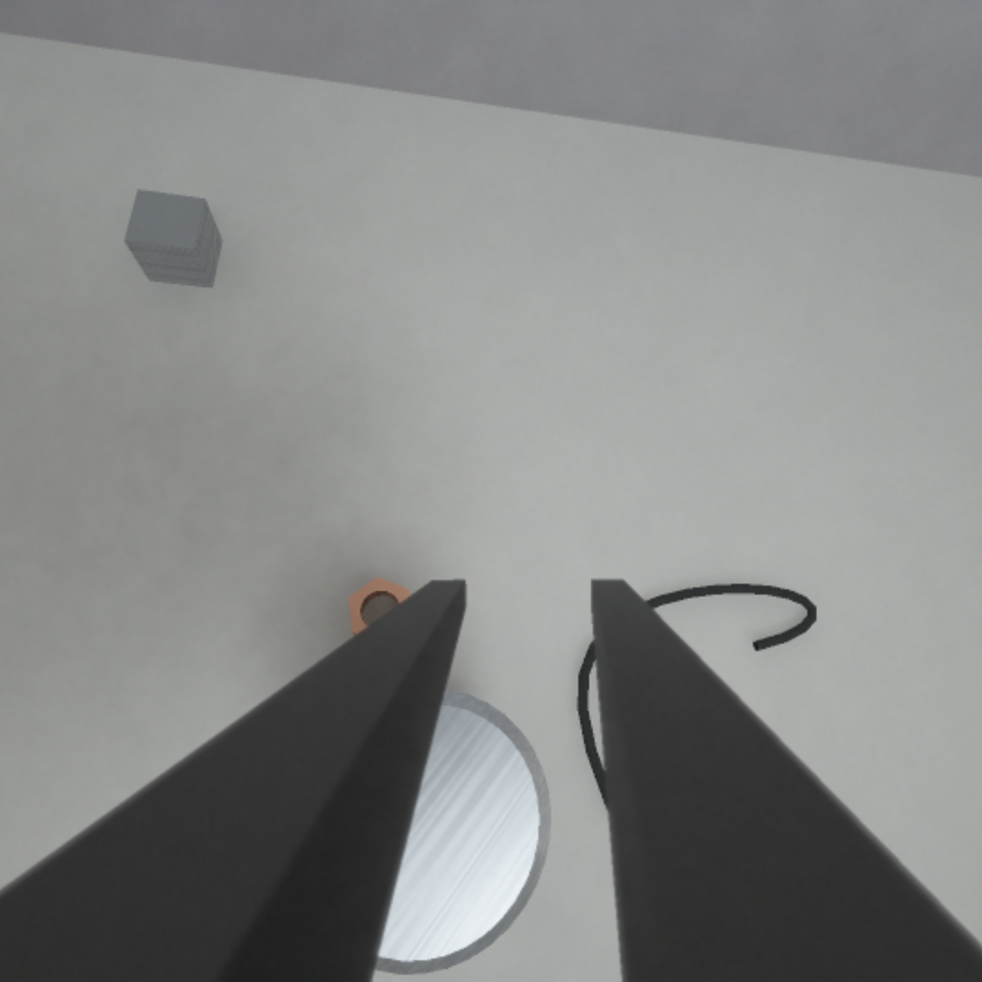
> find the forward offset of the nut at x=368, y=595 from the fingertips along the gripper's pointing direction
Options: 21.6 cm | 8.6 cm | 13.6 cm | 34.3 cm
13.6 cm
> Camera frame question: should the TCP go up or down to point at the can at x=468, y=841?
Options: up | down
down
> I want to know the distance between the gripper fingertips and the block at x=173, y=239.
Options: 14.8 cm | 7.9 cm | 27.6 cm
27.6 cm
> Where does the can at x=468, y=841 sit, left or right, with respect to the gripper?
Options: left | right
left
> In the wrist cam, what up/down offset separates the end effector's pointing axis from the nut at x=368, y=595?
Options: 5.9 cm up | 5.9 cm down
5.9 cm down
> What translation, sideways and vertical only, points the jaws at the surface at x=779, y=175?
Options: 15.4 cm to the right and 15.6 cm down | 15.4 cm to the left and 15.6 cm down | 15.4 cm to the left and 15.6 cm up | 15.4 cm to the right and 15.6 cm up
15.4 cm to the right and 15.6 cm up
